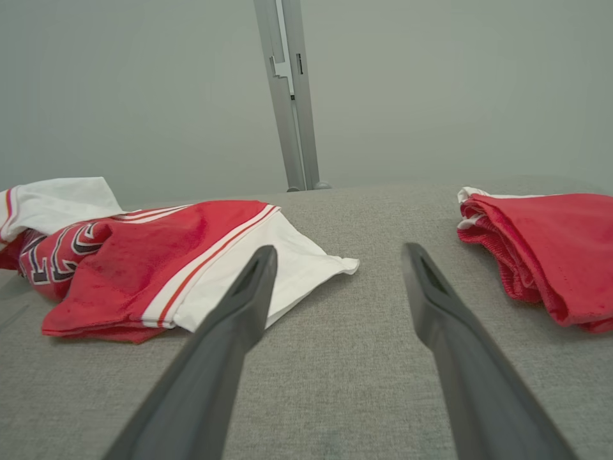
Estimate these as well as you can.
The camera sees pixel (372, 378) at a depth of 182 millimetres.
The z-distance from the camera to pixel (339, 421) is 166 millimetres.
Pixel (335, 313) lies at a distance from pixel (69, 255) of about 196 millimetres.
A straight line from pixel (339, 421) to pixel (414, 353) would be 61 millimetres long.
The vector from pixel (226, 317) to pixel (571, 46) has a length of 753 millimetres.
